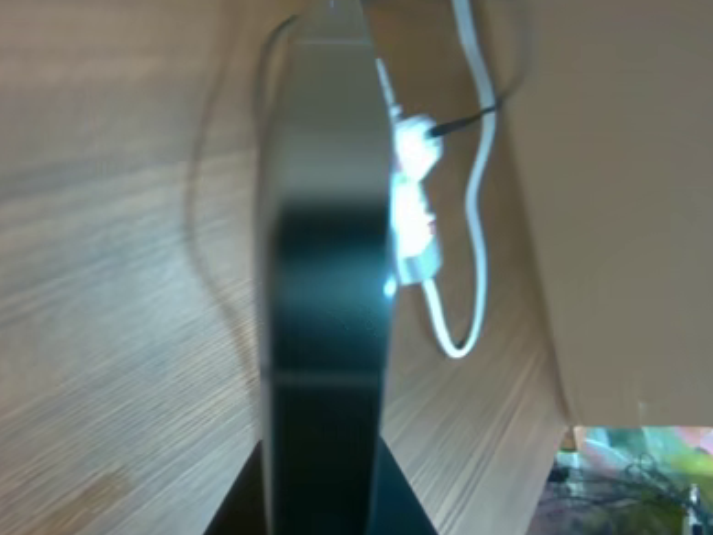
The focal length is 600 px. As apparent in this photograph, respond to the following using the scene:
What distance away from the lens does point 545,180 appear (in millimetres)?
878

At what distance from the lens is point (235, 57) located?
0.405 meters

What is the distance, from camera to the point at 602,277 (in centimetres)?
88.0

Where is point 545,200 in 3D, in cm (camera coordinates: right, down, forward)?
(27.4, -9.8, 88.6)

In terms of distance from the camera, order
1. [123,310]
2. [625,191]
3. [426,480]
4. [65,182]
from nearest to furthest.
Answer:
1. [65,182]
2. [123,310]
3. [426,480]
4. [625,191]

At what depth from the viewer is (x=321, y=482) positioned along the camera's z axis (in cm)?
6.1

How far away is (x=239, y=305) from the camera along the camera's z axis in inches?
15.05

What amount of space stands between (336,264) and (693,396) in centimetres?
97.8

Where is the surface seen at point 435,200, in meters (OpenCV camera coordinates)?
(0.084, -0.072, 0.649)

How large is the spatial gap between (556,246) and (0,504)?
0.800 metres

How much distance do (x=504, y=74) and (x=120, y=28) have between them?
2.153 feet

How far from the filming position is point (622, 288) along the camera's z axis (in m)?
0.871

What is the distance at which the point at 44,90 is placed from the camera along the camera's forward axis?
284 mm

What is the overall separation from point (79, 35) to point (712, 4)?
2.390 feet

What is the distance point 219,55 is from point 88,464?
265mm

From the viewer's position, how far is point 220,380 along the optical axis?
36.2cm

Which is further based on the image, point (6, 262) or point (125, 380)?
point (125, 380)

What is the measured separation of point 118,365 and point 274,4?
298 mm

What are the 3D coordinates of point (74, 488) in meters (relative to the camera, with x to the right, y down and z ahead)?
(-0.135, 0.105, 0.275)

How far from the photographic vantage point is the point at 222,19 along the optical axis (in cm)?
39.9

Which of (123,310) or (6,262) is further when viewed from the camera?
(123,310)

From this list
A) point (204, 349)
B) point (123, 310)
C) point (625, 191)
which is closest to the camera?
point (123, 310)

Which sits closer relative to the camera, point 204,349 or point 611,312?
point 204,349
